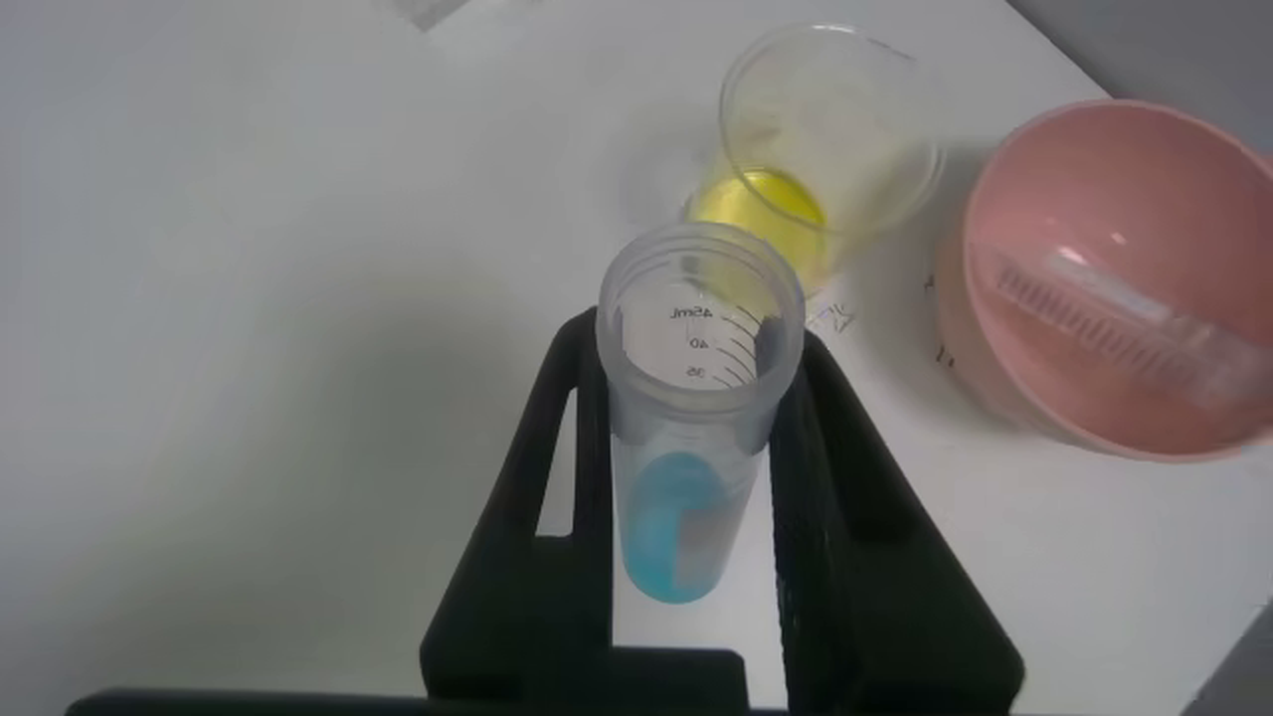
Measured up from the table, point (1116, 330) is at 0.8 inches.
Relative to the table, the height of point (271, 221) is 0.0 inches.
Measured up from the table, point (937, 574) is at 8.9 inches.
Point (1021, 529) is 0.0 inches above the table.
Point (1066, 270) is 0.7 inches above the table.
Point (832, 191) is 0.7 inches above the table.
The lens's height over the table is 11.8 inches.
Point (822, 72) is 3.3 inches above the table.
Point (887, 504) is 8.5 inches above the table.
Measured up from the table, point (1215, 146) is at 3.0 inches.
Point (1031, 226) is 0.9 inches above the table.
